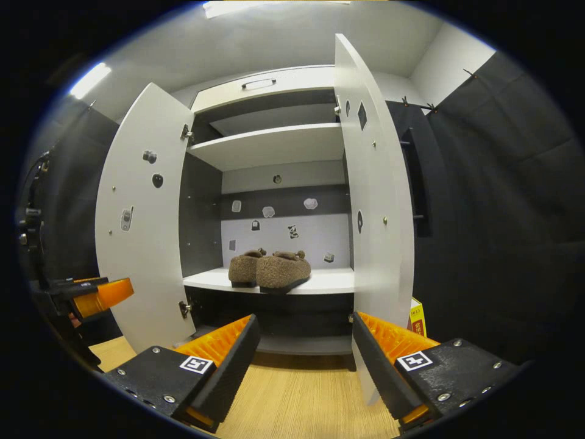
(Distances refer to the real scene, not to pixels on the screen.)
How far is the spot at pixel (257, 141) located from the spot at pixel (421, 238)? Reply in plain English.
The segment joining the spot at pixel (257, 141) and the spot at pixel (421, 238) has a length of 827 millimeters.
Looking at this photo, what's the depth of the spot at pixel (250, 100)? Reply in plain English.
The camera sees the spot at pixel (250, 100) at a depth of 510 millimeters.
Find the distance between the spot at pixel (421, 238) and the camera. Reply in plain English.
The spot at pixel (421, 238) is at a depth of 759 millimeters.
Depth check: which is nearer the camera, the spot at pixel (199, 125) or the spot at pixel (294, 186)? Reply in plain English.
Measured from the camera, the closer of the spot at pixel (199, 125) and the spot at pixel (294, 186) is the spot at pixel (199, 125).
What's the length of the vector from the spot at pixel (244, 80) to the spot at pixel (254, 160)? Reply in plain English.
Straight-line distance, the spot at pixel (244, 80) to the spot at pixel (254, 160): 360 millimeters.
depth of the spot at pixel (244, 80)
Reply in plain English.
Along the camera's viewing axis, the spot at pixel (244, 80) is 507 millimeters out.
Which has the larger depth value, the spot at pixel (257, 141) or the spot at pixel (254, 160)? Reply in plain English.
From the camera's viewpoint, the farther of the spot at pixel (257, 141) and the spot at pixel (254, 160) is the spot at pixel (254, 160).
